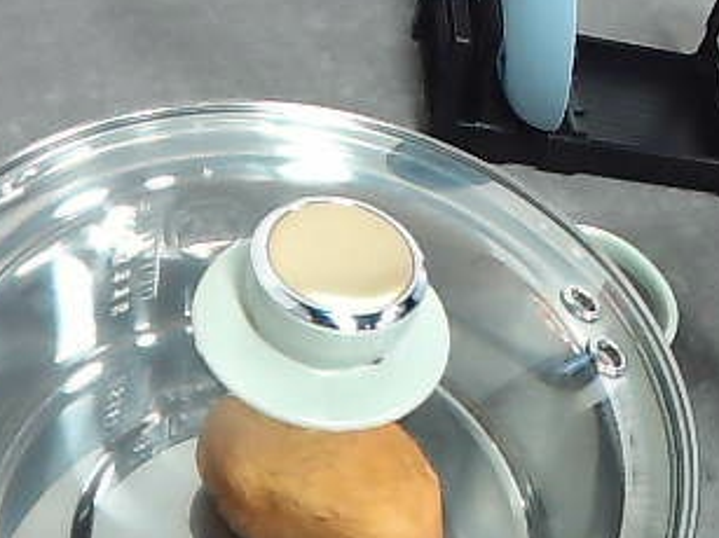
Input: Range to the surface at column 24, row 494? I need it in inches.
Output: 14.7
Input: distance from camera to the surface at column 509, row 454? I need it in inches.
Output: 16.5
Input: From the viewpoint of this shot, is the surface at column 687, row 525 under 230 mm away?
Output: No
